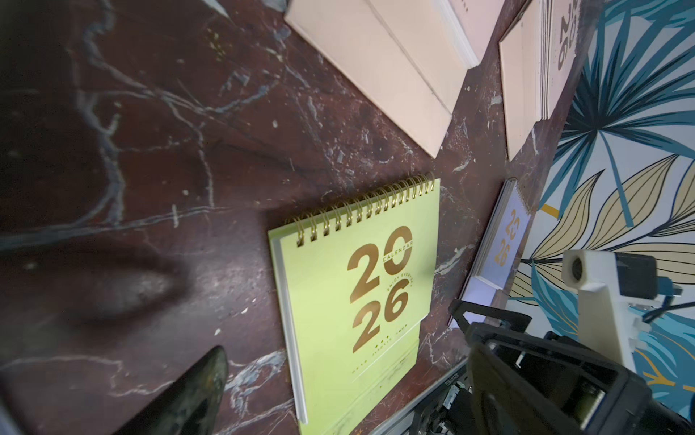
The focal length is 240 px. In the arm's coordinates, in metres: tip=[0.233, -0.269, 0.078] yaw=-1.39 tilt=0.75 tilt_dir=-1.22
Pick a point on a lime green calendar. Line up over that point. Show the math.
Lime green calendar: pixel (356, 252)
Spot straight below the gripper: (284, 293)
Error right in the image ≈ 0.049 m
Error up in the image ≈ 0.005 m
Image right, in the arm's axes = (cos(yaw), sin(yaw)) = (cos(-1.39), sin(-1.39)) = (0.180, -0.984)
Image up, in the arm's axes = (-sin(yaw), cos(yaw)) = (0.984, 0.180)
Move = error right * image right + error up * image up = 0.049 * (0.180, -0.984) + 0.005 * (0.984, 0.180) = (0.014, -0.047) m
Goal = tip + move = (0.233, -0.269) + (0.014, -0.047) = (0.247, -0.316) m
Distance to move = sqrt(0.014^2 + (-0.047)^2) = 0.049 m
Lined up to begin with (within 0.02 m)? 0.049 >= 0.02, so no
